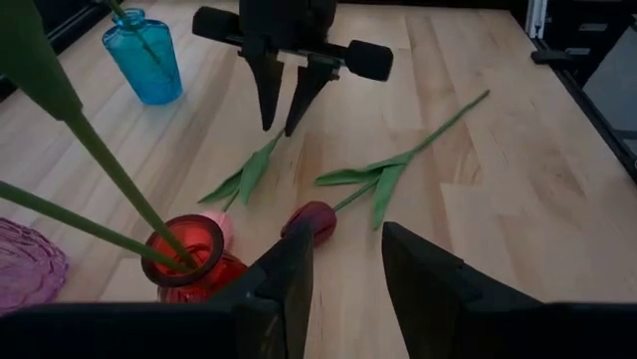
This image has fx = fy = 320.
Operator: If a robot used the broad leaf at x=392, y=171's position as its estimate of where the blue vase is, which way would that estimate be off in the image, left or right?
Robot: right
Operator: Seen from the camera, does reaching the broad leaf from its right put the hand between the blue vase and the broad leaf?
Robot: no
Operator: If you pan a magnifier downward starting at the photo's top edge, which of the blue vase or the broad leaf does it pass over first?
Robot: the blue vase
